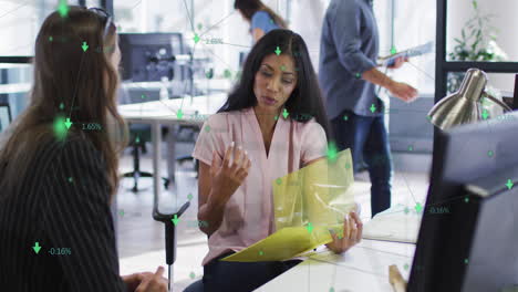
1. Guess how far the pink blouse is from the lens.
2.47 m
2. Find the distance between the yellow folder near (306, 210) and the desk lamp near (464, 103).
0.52 m
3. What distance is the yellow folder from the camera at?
2.38 m
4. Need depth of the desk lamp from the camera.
2.10 m
